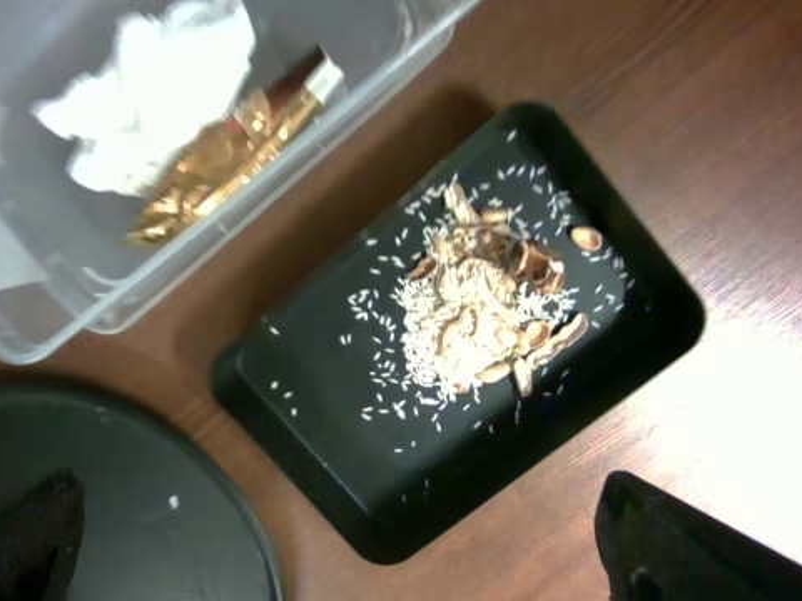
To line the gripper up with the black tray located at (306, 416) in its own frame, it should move 2.3 centimeters to the left and 16.9 centimeters down.
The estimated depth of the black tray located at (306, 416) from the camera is 39.2 centimeters.
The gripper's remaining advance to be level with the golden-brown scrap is 26.7 centimeters.
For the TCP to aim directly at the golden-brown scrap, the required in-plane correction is 8.7 centimeters to the left and 0.1 centimeters up.
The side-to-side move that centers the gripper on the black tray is 2.3 centimeters to the left.
